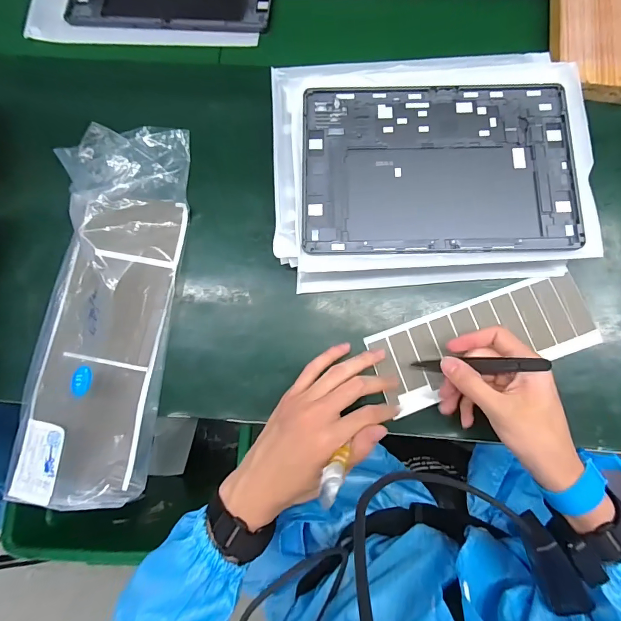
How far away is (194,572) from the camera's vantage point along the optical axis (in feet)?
1.083

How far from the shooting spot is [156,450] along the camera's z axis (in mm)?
802

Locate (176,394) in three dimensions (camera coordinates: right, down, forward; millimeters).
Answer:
(-127, 79, 389)

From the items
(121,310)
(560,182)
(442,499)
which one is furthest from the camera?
(442,499)

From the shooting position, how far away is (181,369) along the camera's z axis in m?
0.390

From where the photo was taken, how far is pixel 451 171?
333 millimetres

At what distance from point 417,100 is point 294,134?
0.127 metres

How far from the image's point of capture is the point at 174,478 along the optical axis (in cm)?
77.8

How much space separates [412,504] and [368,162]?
0.368 metres

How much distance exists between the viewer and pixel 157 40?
442 mm

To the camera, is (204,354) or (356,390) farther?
(204,354)

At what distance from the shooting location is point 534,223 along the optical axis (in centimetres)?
31.9

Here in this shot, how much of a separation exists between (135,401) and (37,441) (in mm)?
87

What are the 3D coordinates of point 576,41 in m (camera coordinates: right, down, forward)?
(0.289, -0.292, 0.350)

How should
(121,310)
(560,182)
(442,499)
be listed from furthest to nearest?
1. (442,499)
2. (121,310)
3. (560,182)

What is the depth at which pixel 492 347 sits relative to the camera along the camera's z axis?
31.8 centimetres

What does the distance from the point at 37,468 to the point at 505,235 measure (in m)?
0.479

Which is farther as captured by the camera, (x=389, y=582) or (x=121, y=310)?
(x=121, y=310)

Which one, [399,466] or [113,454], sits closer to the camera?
[113,454]

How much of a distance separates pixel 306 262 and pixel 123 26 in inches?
15.56

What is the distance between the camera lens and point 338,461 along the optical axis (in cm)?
29.4

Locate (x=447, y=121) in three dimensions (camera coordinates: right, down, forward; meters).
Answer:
(0.135, -0.185, 0.337)

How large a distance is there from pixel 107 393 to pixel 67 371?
0.149ft
